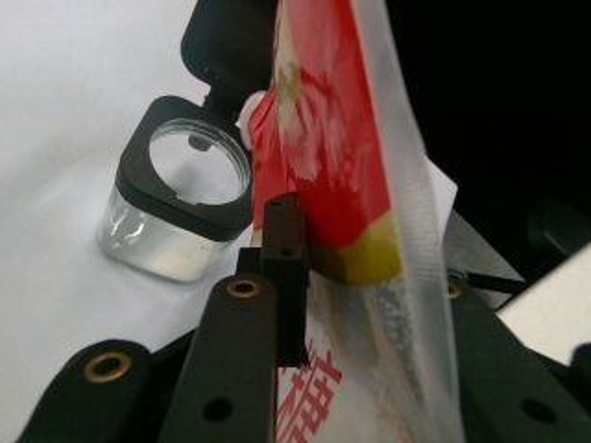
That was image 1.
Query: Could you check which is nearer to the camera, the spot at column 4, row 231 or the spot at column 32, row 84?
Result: spot at column 4, row 231
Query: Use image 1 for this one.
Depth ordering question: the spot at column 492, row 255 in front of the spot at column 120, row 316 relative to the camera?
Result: no
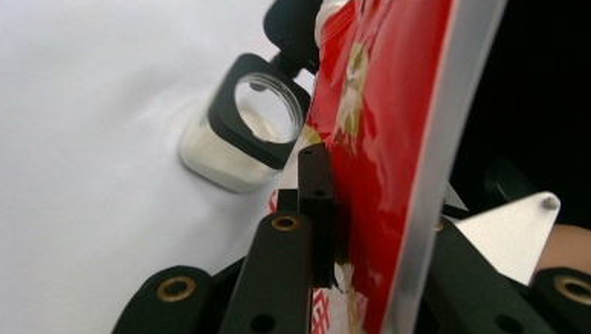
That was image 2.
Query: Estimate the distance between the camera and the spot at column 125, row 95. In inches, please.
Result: 10.5
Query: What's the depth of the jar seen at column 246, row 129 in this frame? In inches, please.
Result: 8.7
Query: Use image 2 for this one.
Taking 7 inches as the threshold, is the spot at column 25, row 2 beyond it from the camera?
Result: yes
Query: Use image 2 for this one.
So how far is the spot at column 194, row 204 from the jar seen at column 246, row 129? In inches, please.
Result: 3.5
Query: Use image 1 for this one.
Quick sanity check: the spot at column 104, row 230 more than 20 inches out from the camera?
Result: no
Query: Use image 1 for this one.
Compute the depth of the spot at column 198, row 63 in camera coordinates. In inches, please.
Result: 8.7
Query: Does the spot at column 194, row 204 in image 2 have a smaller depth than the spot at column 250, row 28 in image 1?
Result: no
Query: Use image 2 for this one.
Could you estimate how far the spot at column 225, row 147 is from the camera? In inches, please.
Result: 9.3
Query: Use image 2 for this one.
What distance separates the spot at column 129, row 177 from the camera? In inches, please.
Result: 9.7
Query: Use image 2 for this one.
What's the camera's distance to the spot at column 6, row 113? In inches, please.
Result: 8.5
